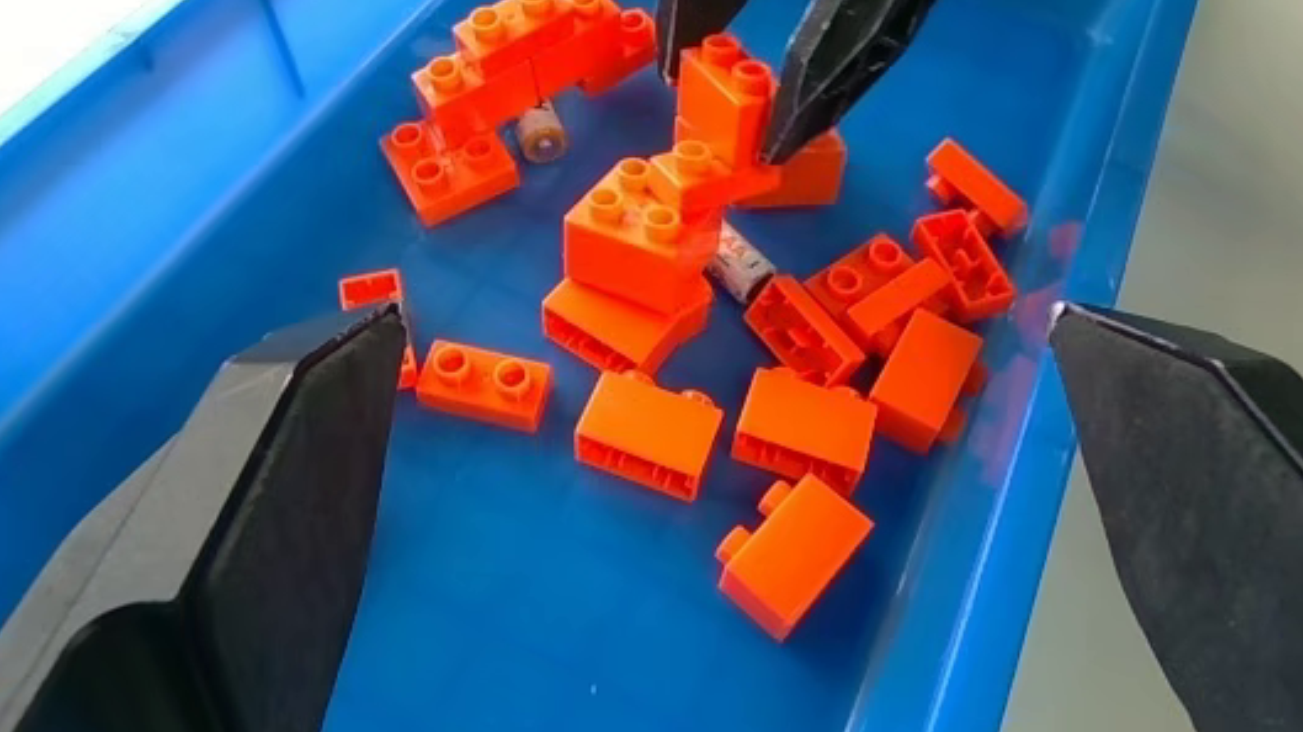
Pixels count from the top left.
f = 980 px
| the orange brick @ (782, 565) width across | 18 mm. |
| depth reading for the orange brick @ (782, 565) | 197 mm. |
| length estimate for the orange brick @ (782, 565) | 31 mm. |
